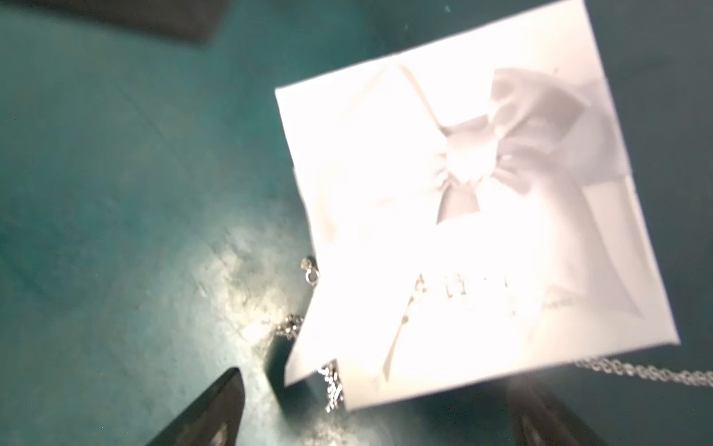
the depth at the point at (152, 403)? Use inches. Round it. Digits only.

5

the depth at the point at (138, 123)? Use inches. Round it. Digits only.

5

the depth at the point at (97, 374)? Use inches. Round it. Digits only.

5

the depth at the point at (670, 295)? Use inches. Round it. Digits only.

4

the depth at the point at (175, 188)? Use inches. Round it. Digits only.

5

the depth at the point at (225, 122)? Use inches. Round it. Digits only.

5

